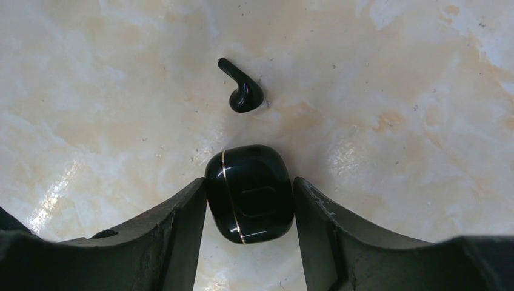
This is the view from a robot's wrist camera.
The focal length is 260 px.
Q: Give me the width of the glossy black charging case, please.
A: ~4.4 cm
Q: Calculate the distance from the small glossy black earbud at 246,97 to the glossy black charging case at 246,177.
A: ~4.0 cm
